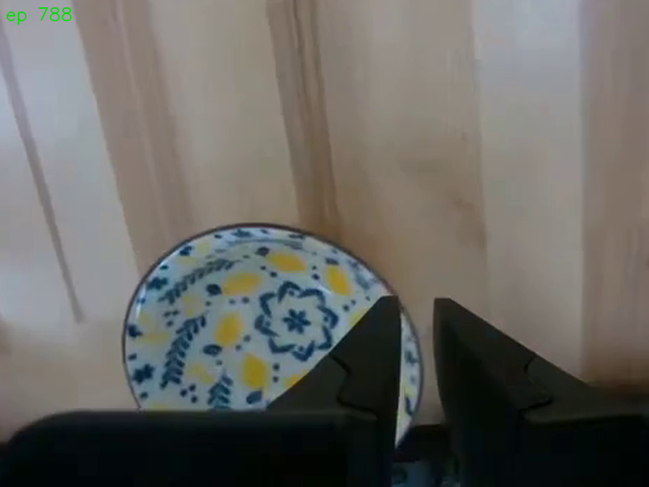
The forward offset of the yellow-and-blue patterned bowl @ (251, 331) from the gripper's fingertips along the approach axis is 3.7 inches.
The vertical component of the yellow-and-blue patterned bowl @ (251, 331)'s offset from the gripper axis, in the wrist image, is 2.5 inches down.
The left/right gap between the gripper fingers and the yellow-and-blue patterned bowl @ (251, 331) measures 2.7 inches left.
